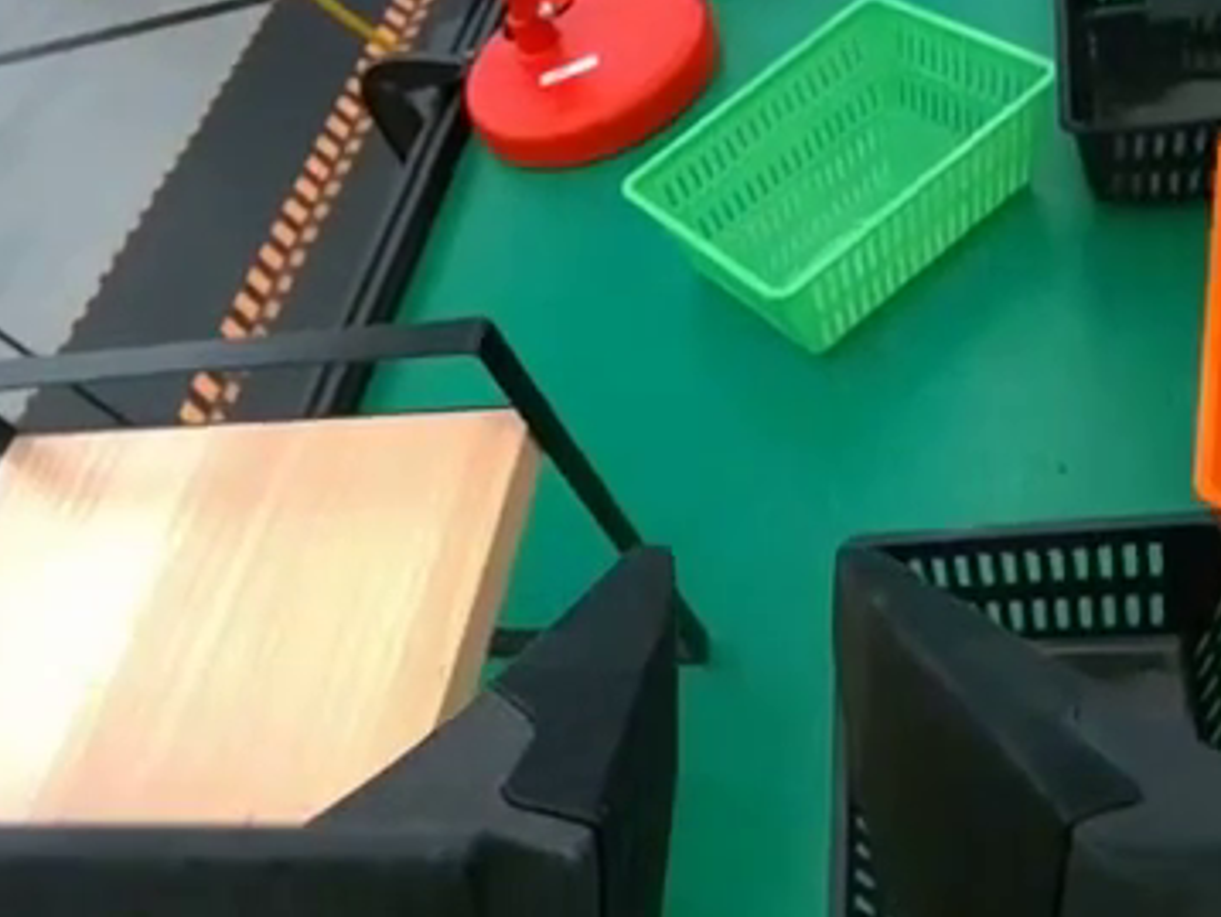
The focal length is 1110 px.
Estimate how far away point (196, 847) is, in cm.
3.6
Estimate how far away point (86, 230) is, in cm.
253.0
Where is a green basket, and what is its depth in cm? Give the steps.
Location: (854, 161)
Opposite edges: (711, 277), (995, 42)
Apparent size = √((995 − 711)² + (277 − 42)²) = 369 px
Actual size ≈ 16.2 cm
Distance from the camera = focal length × actual size / apparent size = 1110 × 16.2 / 369 = 48.7 cm
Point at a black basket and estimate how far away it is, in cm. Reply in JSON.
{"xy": [1127, 591], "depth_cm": 34.0}
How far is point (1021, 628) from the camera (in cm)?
36.3
